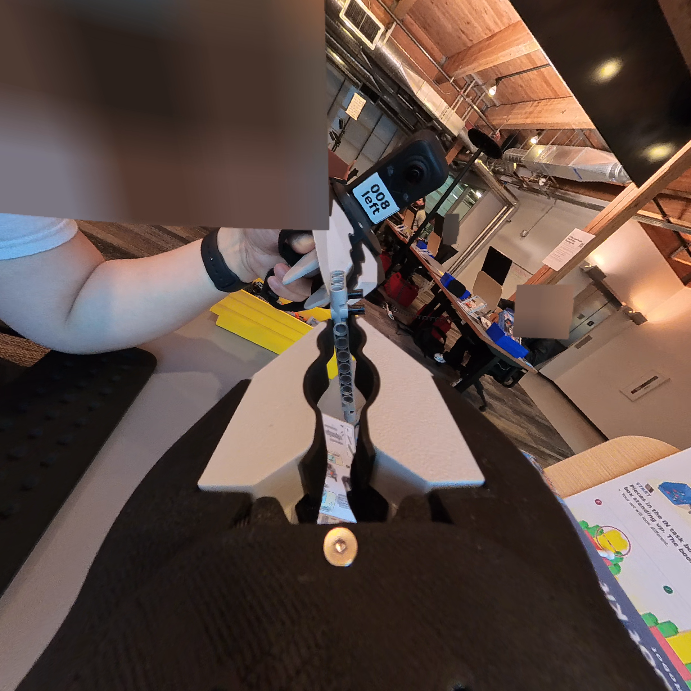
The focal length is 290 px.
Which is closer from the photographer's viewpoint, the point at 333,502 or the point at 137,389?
the point at 137,389

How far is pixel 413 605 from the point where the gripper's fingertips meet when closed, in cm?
12.2

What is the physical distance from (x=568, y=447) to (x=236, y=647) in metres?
5.274

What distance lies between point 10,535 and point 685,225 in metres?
6.422

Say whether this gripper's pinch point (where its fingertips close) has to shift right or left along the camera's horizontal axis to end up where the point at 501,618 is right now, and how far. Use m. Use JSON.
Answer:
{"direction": "right", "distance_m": 0.024}

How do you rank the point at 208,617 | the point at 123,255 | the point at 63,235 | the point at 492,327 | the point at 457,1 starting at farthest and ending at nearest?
the point at 457,1 > the point at 492,327 > the point at 123,255 > the point at 63,235 > the point at 208,617

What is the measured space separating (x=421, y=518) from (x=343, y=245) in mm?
159

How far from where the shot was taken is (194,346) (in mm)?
486

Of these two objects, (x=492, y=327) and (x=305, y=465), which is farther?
(x=492, y=327)

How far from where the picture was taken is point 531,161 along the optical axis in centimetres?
461.0

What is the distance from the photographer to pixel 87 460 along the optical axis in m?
0.283

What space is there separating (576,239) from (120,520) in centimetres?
407.0

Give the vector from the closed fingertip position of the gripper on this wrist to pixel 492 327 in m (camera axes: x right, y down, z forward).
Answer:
(1.189, -0.134, 2.194)

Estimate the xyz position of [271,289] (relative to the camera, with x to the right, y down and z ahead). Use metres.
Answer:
(-0.071, -0.053, 0.275)

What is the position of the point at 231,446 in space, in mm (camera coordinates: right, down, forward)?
(-29, 25, 72)

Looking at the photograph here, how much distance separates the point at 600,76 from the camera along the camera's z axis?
2163 mm

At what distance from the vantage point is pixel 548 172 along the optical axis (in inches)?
178.60

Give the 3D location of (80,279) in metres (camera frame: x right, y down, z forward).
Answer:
(-0.291, -0.072, 0.318)

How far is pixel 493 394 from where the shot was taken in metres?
3.724

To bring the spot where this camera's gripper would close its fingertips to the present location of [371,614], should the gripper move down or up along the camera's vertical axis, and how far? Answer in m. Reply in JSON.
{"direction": "down", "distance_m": 0.053}

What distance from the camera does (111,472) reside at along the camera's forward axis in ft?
0.981

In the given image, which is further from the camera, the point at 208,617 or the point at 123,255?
the point at 123,255

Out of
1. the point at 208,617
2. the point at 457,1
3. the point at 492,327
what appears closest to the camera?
the point at 208,617

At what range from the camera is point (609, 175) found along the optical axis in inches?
136.00

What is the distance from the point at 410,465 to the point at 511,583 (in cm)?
2.6

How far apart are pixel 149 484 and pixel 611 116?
366.2 cm

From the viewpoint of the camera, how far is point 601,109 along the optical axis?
7.529ft
